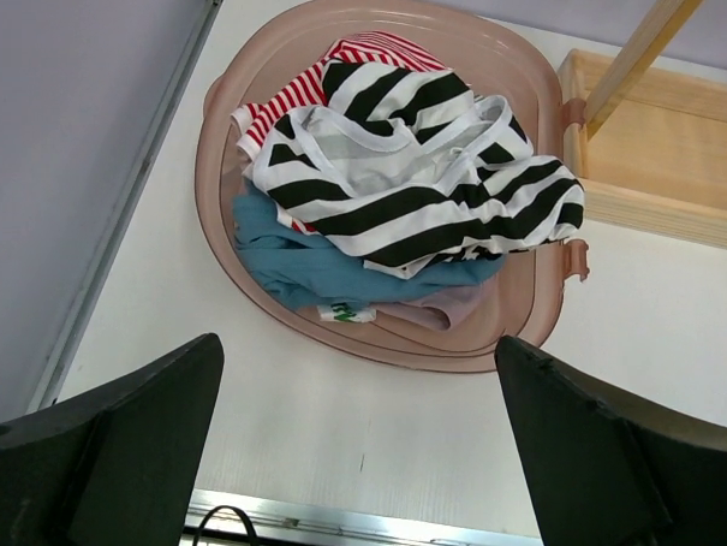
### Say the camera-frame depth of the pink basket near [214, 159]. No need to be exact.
16 inches

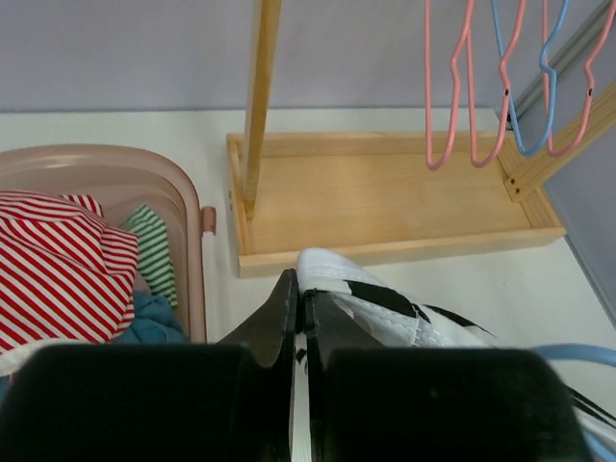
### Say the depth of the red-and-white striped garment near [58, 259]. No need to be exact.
14 inches

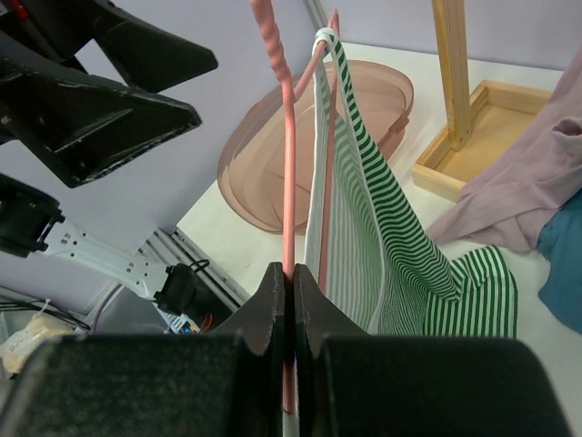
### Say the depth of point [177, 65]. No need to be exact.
11 inches

